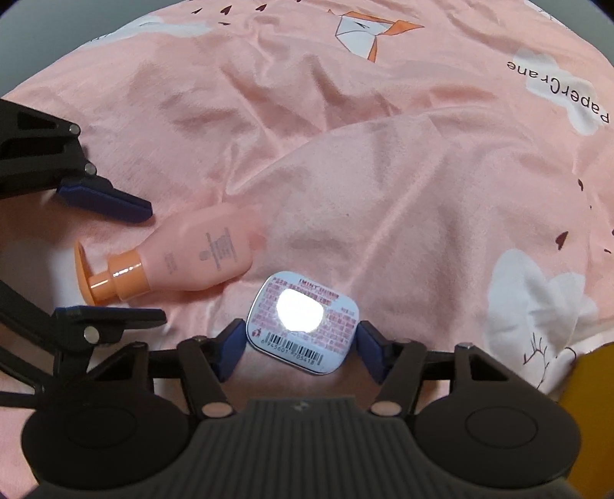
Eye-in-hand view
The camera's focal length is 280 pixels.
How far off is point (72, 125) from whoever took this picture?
4.0 in
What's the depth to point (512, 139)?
5.8 in
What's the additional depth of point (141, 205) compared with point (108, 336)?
1.7 in
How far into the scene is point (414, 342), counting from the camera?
3.7 in
